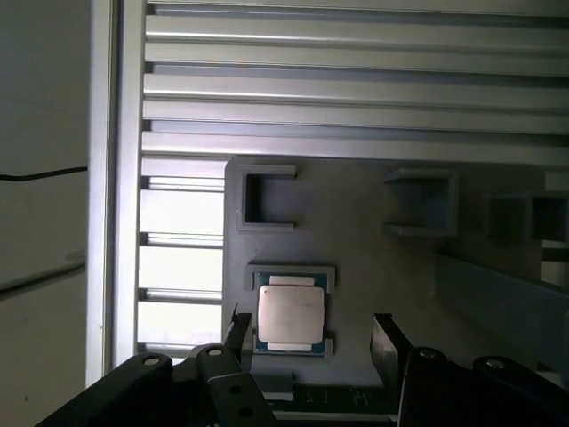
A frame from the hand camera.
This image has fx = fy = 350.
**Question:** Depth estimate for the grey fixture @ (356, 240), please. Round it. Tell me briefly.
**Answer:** Its depth is about 24 cm.

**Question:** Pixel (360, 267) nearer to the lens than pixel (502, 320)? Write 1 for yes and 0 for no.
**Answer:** 0

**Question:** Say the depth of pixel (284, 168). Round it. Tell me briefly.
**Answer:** It's 20 cm away.

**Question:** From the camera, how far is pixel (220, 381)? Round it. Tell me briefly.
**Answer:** Looks like 9 cm.

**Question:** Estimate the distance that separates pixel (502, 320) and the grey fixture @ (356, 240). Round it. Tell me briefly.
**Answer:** I get 10 cm.

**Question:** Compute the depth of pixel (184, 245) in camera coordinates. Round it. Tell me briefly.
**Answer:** Pixel (184, 245) sits about 25 cm away.

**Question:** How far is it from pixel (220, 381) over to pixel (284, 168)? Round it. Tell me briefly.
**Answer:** Estimated: 13 cm.

